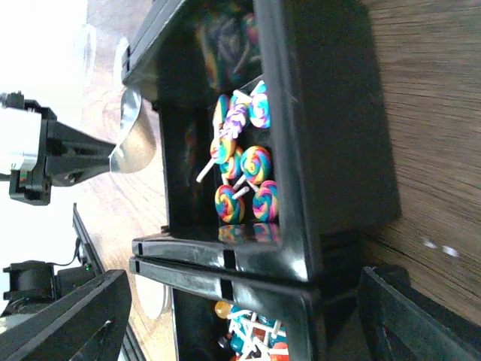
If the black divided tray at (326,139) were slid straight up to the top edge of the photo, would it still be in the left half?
No
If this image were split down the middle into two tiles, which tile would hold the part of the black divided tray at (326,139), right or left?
Right
